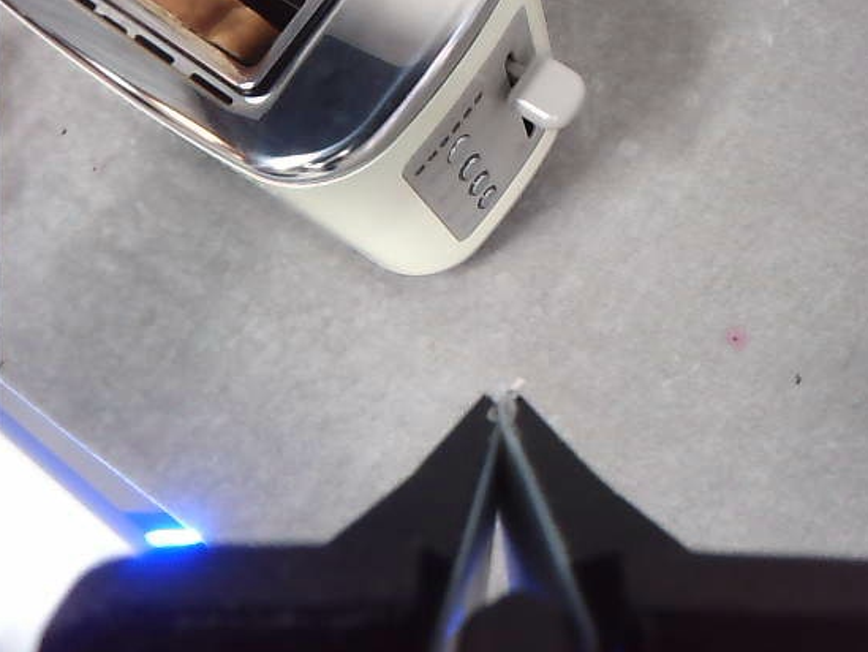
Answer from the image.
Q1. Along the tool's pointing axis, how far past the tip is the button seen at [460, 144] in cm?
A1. 18.3 cm in the pointing direction.

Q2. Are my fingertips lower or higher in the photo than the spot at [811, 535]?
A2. In the photo, the fingertips appear higher than the spot at [811, 535].

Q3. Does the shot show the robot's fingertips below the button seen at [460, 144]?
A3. Yes.

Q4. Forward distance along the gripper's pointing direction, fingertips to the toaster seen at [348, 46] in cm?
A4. Approximately 15.3 cm.

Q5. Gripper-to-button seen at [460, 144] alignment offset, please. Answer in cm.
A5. Translate 2.0 cm to the left and 1.4 cm up.

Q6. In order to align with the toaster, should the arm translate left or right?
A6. Left.

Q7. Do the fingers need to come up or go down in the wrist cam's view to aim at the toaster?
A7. Up, in the image.

